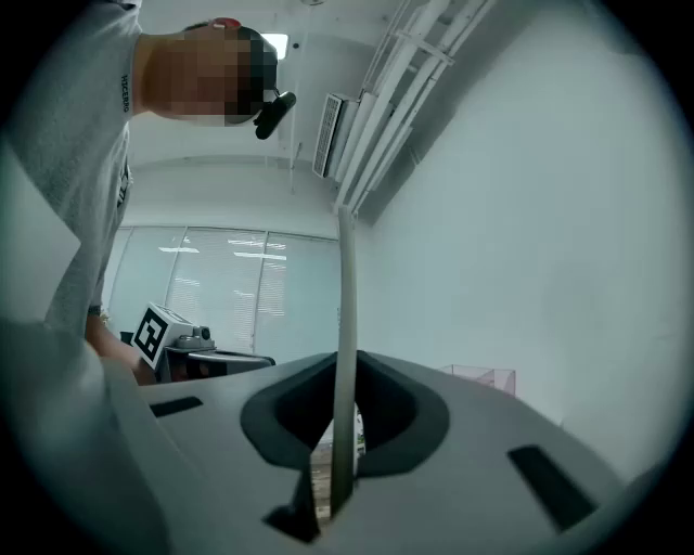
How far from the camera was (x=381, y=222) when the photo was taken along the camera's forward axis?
1953 mm

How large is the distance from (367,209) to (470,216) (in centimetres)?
165.8

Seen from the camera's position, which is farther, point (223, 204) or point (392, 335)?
point (223, 204)

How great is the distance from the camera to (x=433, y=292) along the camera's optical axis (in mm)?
1088

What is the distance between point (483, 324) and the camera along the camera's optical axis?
709mm

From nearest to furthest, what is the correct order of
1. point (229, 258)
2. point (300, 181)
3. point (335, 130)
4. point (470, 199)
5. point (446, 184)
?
1. point (470, 199)
2. point (446, 184)
3. point (335, 130)
4. point (229, 258)
5. point (300, 181)

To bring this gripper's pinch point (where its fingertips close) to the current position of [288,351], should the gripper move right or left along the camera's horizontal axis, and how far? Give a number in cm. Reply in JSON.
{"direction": "left", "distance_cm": 57.3}

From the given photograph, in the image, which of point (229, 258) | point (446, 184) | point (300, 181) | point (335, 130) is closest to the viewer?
point (446, 184)

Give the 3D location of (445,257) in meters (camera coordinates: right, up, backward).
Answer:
(0.662, 0.121, -1.016)

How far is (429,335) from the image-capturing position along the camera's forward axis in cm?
105.0

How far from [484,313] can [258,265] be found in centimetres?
196.2

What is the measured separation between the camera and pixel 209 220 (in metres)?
1.61

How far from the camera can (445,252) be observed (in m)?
1.02

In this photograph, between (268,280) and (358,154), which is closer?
(358,154)

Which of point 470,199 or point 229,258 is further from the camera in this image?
point 229,258

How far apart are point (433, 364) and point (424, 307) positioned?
16.29 inches

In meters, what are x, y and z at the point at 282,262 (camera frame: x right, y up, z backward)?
(-0.721, 0.138, -1.746)

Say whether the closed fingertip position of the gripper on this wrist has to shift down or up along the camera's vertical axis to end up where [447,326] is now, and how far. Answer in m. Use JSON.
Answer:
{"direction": "down", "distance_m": 0.277}

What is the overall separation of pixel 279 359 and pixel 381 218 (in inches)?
76.54

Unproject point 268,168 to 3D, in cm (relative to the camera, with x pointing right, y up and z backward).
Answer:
(-119.3, 161.1, -208.1)

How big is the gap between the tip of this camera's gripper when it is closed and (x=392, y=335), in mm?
1497

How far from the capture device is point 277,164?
2090 millimetres

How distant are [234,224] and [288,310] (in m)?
1.23

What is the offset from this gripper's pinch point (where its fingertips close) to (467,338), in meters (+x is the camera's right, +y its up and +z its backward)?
(0.692, -0.309, -0.672)

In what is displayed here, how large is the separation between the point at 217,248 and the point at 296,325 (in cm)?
125.1

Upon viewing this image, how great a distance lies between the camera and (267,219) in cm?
184.5

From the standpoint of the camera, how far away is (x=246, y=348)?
1373 mm
